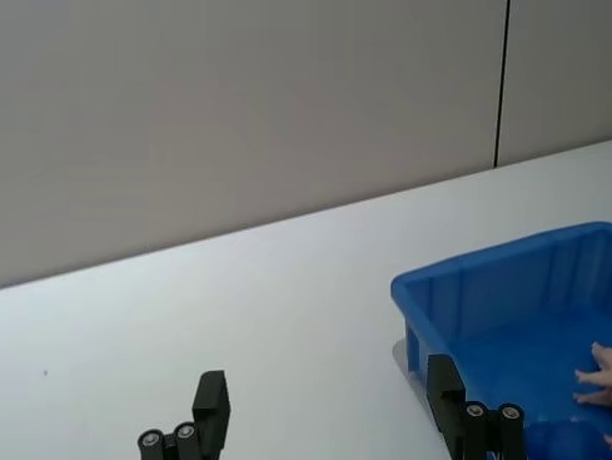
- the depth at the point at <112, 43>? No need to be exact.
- 42 cm
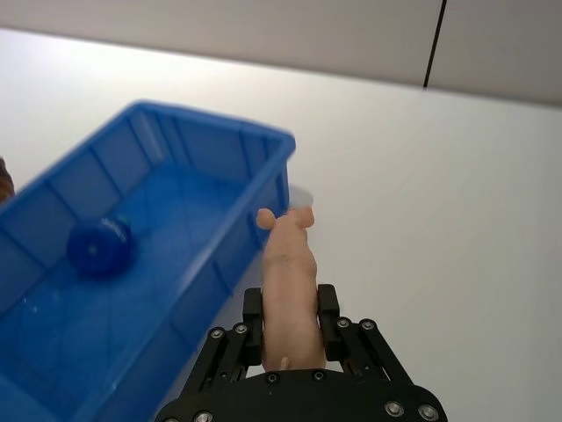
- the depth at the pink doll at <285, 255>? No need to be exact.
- 17 cm
